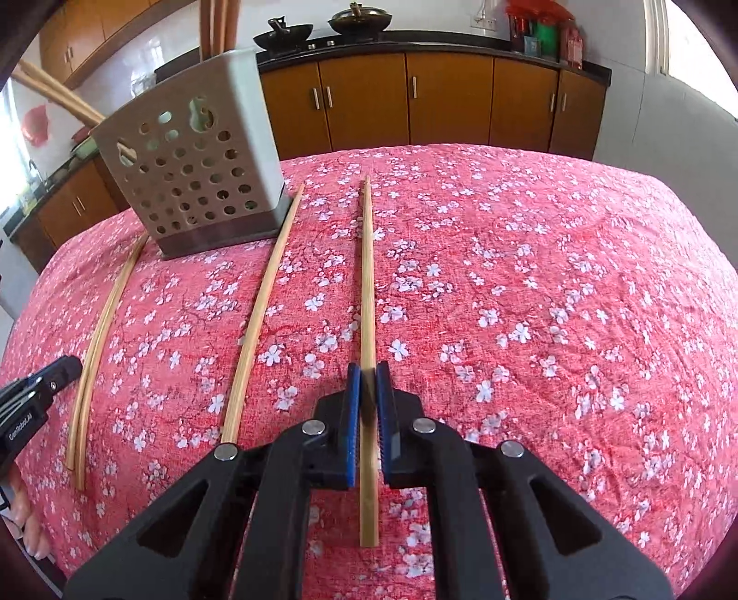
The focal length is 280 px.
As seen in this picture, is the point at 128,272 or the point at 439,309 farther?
the point at 128,272

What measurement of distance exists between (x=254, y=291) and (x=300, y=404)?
0.082 metres

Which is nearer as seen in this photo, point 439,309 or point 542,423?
point 542,423

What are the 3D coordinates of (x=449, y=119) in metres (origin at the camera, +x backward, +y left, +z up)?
(-1.116, -0.381, 0.855)

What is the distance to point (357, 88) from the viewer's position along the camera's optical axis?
99.9 cm

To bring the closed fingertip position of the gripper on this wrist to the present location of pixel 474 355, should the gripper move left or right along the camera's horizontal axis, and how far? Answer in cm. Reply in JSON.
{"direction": "right", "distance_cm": 5.0}

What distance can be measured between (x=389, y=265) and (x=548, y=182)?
214mm

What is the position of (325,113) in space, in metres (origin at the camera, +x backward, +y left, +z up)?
(-1.087, 0.196, 0.845)

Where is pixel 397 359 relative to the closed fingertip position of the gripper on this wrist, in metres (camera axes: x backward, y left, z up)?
(-0.004, -0.013, 0.008)

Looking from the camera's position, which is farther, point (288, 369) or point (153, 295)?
point (153, 295)

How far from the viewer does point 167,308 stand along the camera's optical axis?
168 mm

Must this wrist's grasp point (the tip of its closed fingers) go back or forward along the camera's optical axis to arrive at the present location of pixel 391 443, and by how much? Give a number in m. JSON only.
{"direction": "back", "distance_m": 0.061}

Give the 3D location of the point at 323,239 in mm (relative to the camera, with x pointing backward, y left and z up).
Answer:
(-196, 32, 43)

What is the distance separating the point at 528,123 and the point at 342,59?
0.956 m

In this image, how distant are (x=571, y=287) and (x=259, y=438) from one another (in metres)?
0.196

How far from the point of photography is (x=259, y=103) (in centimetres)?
15.2

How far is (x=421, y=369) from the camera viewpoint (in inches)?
5.08

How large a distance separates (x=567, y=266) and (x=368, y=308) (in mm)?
140

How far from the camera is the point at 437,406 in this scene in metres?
0.116

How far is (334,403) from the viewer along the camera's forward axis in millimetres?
89

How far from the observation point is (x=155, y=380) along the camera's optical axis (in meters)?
0.131

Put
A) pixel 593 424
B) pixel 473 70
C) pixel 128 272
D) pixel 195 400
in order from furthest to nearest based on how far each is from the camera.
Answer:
pixel 473 70, pixel 128 272, pixel 195 400, pixel 593 424

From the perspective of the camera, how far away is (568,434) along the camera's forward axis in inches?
3.76

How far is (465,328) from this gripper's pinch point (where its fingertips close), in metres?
0.054

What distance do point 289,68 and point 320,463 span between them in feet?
4.491

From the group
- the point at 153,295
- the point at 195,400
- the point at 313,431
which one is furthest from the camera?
the point at 153,295

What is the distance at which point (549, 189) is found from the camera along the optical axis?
229mm
